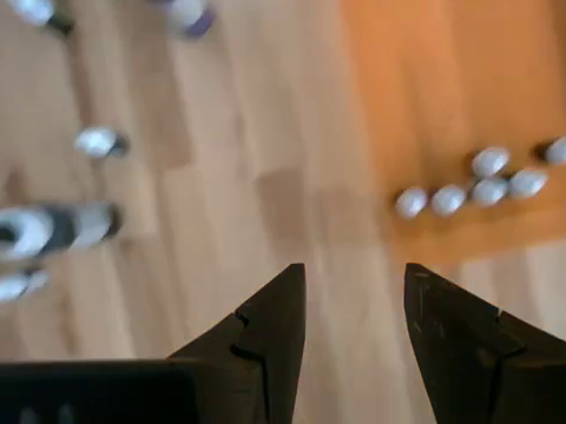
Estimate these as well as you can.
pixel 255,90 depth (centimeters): 31.3
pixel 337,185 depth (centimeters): 31.3
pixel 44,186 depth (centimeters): 33.7
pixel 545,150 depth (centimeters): 27.8
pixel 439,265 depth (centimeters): 30.6
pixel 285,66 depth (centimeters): 31.0
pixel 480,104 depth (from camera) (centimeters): 29.4
